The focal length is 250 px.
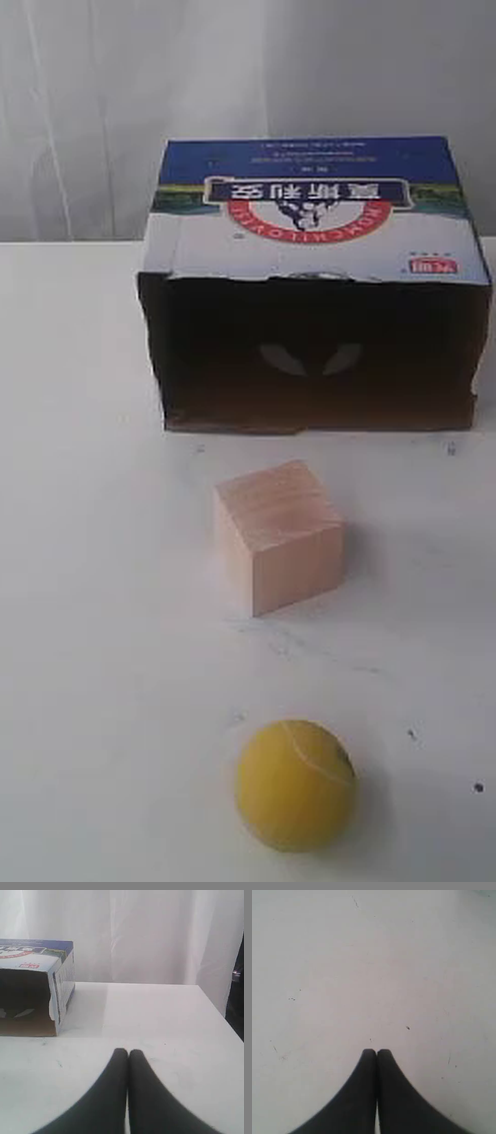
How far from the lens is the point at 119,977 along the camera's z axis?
724 mm

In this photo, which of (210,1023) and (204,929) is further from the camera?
(204,929)

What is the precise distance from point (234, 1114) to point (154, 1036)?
0.647 feet

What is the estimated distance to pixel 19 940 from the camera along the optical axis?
1.934 feet

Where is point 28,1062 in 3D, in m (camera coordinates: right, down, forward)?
(-0.151, 0.081, 0.415)

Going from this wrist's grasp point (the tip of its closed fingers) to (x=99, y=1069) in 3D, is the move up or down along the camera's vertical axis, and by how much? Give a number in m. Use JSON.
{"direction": "down", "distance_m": 0.064}

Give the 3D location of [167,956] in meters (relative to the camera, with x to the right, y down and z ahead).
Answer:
(0.129, -0.156, 0.692)

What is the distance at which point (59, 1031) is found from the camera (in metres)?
0.497

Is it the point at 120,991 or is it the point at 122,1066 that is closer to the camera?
the point at 122,1066

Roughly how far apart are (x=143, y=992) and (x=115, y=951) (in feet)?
0.452

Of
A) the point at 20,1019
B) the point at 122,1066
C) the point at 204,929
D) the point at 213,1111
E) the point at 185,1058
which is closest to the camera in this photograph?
the point at 122,1066

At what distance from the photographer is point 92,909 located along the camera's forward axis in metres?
0.630

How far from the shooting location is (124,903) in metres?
0.624

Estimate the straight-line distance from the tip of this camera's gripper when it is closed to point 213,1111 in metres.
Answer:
0.258

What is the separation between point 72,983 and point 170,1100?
548mm

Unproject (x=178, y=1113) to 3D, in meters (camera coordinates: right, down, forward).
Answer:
(0.015, 0.028, 0.070)

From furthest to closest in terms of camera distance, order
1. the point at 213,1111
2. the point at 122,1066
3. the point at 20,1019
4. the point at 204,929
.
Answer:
the point at 204,929, the point at 20,1019, the point at 213,1111, the point at 122,1066

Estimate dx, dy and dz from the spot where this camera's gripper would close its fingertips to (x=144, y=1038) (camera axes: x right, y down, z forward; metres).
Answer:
(0.041, 0.024, 0.360)

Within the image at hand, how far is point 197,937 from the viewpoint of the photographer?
2.138ft

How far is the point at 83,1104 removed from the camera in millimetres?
73

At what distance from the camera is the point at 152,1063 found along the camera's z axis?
16.37 inches

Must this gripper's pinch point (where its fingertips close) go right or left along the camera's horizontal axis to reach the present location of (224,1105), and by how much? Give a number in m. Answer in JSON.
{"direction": "right", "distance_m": 0.133}

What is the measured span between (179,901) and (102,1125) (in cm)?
65.7

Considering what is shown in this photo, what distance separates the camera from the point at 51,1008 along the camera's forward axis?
0.432 metres

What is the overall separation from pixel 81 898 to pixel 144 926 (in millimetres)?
175

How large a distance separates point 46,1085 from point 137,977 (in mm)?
437

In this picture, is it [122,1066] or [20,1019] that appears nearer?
[122,1066]
